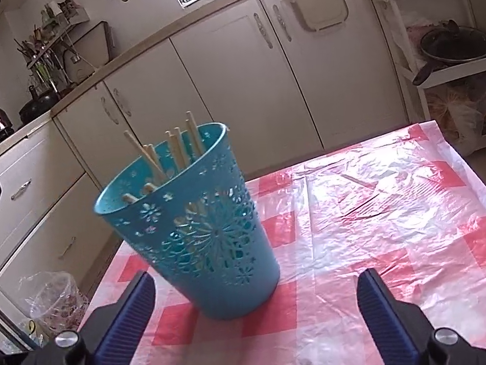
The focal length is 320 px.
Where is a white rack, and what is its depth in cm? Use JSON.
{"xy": [482, 16], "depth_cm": 72.6}
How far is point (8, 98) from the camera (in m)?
1.462
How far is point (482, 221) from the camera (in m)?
0.236
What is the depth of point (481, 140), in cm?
82.3
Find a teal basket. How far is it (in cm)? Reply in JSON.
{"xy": [198, 229], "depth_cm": 21.6}
